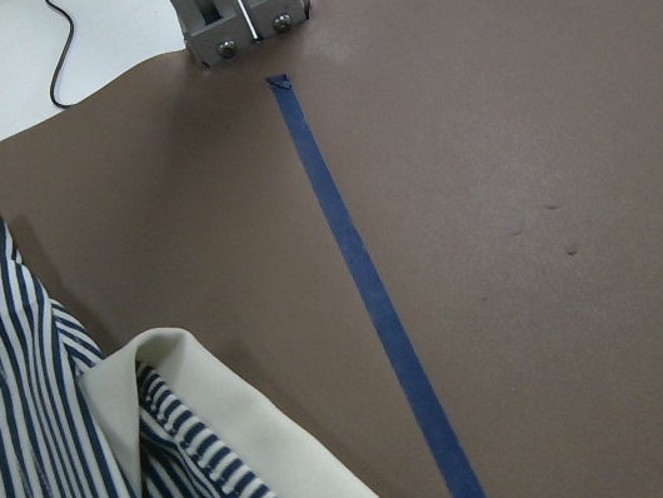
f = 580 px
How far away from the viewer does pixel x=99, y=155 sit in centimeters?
Approximately 31.8 cm
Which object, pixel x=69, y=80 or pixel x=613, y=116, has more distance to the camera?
Pixel x=69, y=80
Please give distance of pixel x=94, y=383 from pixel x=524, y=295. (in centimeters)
Approximately 17.0 cm
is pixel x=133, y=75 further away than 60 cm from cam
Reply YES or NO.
NO
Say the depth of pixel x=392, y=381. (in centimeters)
Approximately 21.2 cm
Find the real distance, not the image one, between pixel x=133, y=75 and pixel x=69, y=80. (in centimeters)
Approximately 25.2 cm
